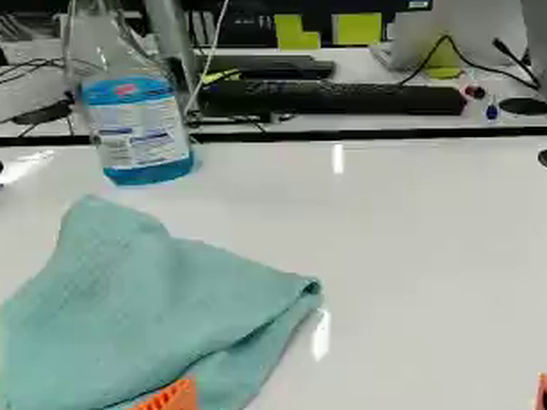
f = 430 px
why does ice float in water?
Ice is less dense than liquid water because water expands when it freezes.
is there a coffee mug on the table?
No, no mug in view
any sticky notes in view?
Yes, yellow ones
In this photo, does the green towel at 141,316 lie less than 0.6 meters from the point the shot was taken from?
yes
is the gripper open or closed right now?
It looks open, with the orange tips far apart at the bottom of the frame.
